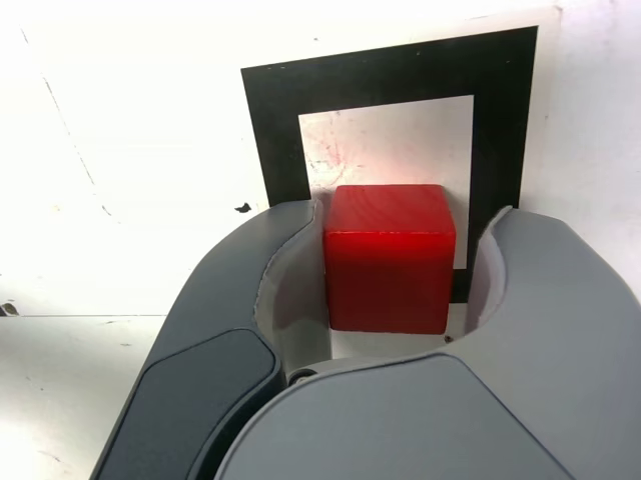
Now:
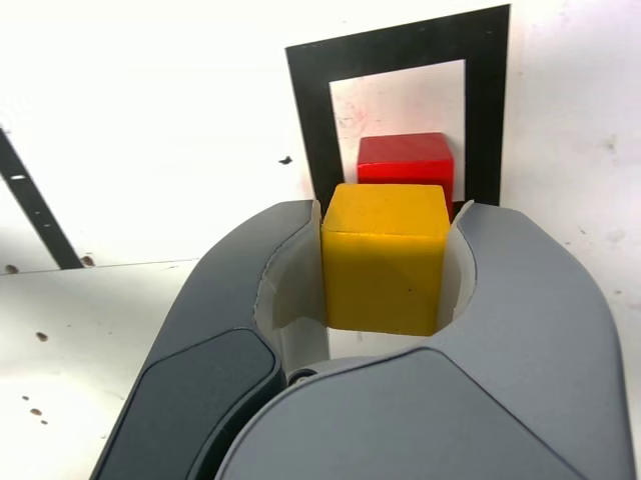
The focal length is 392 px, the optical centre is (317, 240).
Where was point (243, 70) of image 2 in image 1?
[189, 95]
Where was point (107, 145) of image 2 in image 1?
[26, 177]
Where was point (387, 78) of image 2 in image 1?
[372, 114]
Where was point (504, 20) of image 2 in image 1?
[529, 47]
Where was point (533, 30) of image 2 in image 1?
[567, 62]
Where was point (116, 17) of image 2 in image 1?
[25, 20]
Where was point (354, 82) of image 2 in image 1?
[329, 117]
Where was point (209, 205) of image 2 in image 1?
[152, 255]
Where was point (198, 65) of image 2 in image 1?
[132, 86]
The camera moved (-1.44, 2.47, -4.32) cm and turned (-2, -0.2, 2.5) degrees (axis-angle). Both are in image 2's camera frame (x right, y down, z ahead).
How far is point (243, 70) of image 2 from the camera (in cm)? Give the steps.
In image 1: (189, 95)
Lens distortion: small
With the camera's turn undone = (189, 95) rotated by (2, 0.2, -2.5) degrees = (182, 85)
Shift in x = 182 - 243 = -61 px
Pixels from centre = 182 - 317 = -135 px
Depth = (focal length * move right - pixels from centre * move ahead) / shift = (392 * (-1.44) - (-135) * (-4.32)) / (-61) = (-564.48 - 583.2) / (-61) = -1147.68 / (-61) = 18.8 cm
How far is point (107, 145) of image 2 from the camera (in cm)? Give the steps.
In image 1: (26, 177)
Lens distortion: small
With the camera's turn undone = (26, 177) rotated by (2, 0.2, -2.5) degrees = (24, 176)
Shift in x = 24 - 107 = -83 px
Pixels from centre = 24 - 317 = -293 px
Depth = (focal length * move right - pixels from centre * move ahead) / shift = (392 * (-1.44) - (-293) * (-4.32)) / (-83) = (-564.48 - 1265.76) / (-83) = -1830.24 / (-83) = 22.1 cm
